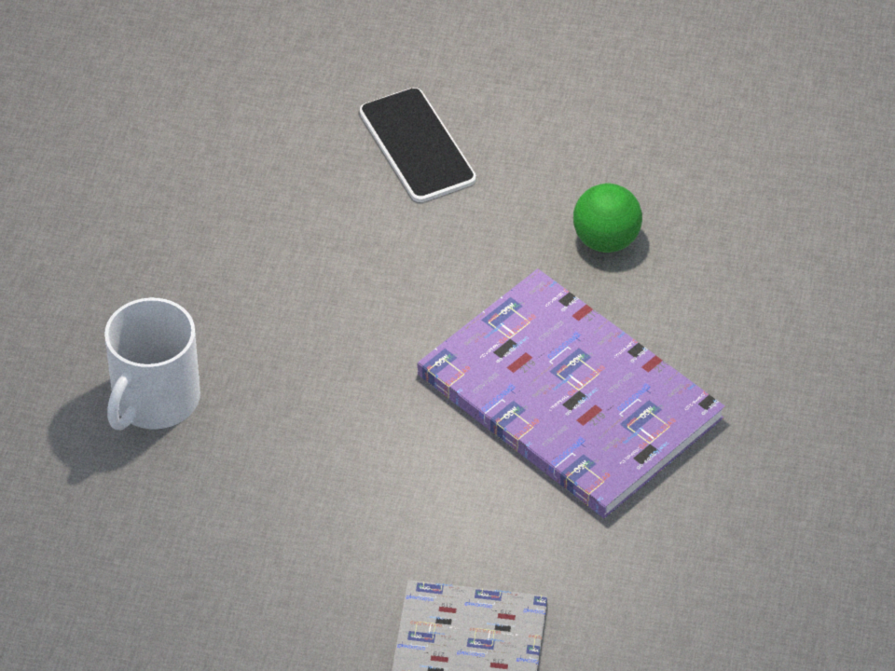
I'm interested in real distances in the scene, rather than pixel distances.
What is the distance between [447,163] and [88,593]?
60.2cm

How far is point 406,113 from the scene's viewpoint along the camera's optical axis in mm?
3228

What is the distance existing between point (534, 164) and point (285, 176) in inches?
9.69

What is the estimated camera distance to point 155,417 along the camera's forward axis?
9.741 feet

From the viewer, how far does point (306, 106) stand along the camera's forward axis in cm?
324.4

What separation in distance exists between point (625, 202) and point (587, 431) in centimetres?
24.9

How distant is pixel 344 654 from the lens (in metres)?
2.824

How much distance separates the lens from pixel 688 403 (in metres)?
2.982

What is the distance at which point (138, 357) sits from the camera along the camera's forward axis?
301.8 cm

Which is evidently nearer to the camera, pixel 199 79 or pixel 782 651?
pixel 782 651

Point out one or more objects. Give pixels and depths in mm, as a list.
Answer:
- book [571,392]: 2989 mm
- phone [417,144]: 3201 mm

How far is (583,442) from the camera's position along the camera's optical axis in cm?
295.2

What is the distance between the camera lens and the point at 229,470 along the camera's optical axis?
2952 mm

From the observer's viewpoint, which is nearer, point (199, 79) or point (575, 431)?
point (575, 431)

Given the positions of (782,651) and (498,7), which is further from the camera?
(498,7)

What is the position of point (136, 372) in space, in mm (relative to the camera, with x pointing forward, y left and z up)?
(2920, 281, -33)

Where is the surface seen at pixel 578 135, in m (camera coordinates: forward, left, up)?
(3.221, -0.131, 0.199)

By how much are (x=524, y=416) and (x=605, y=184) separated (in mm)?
263
